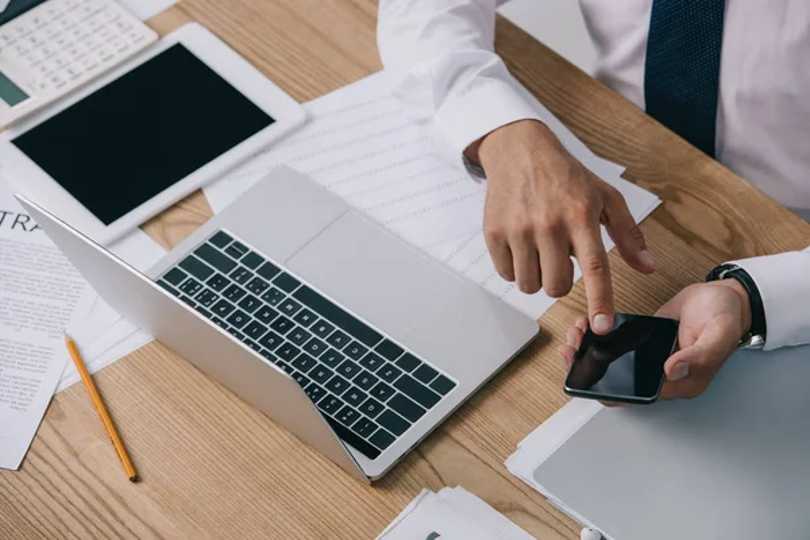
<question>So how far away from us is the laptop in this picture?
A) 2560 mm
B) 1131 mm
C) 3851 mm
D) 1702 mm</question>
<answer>B</answer>
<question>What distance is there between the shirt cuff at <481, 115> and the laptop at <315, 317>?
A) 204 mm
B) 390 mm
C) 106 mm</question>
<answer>A</answer>
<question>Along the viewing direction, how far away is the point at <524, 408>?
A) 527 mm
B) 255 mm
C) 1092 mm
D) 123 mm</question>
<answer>C</answer>
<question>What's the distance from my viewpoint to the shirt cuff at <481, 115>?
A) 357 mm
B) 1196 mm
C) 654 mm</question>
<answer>B</answer>
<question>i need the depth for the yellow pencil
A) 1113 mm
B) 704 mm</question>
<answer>A</answer>
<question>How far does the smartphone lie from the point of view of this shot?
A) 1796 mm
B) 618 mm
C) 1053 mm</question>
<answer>C</answer>
